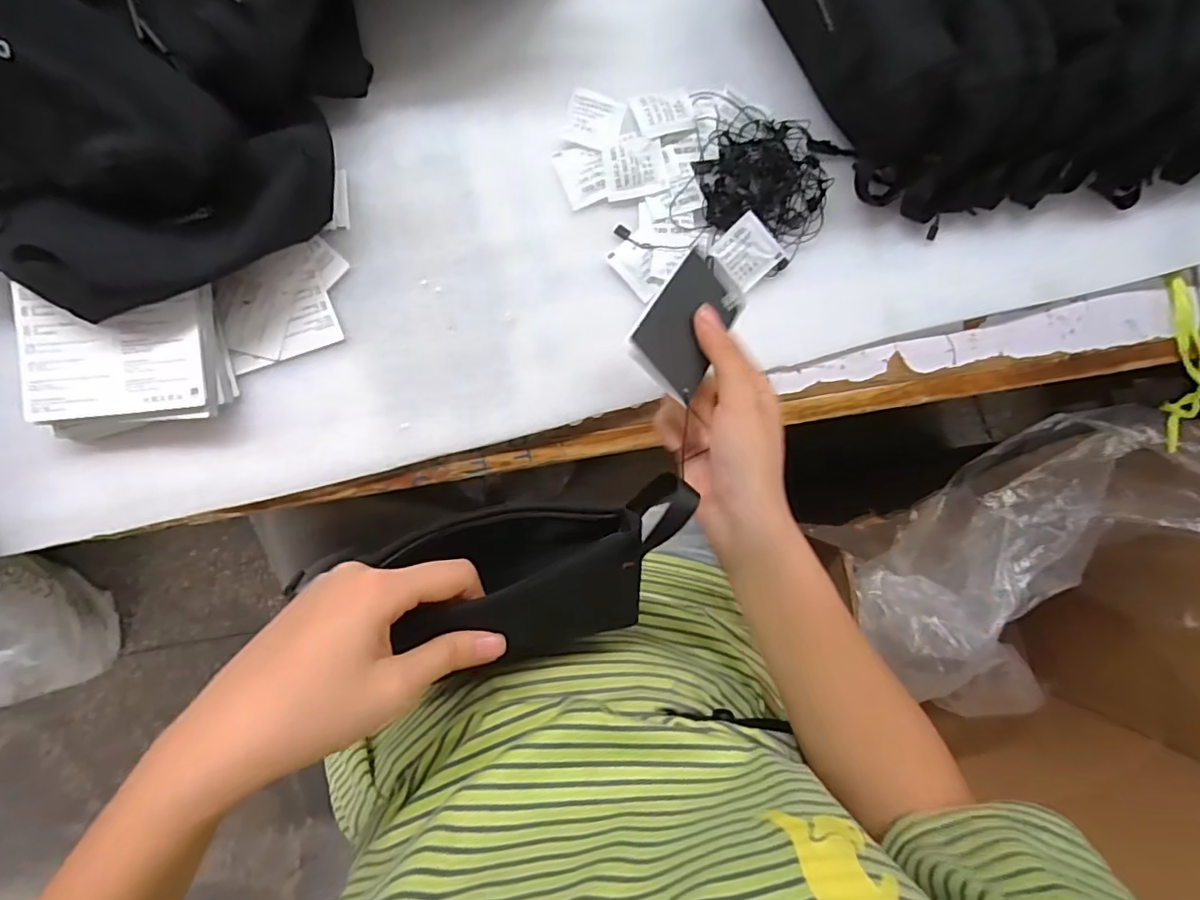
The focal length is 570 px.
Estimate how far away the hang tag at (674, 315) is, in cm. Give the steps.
Edge pixels: (726, 270), (652, 378)
True size ≈ 7.4 cm
Size in the image = √((726 - 652)² + (378 - 270)²) = 131 px
Depth = focal length × true size / size in the image = 570 × 7.4 / 131 = 32.2 cm
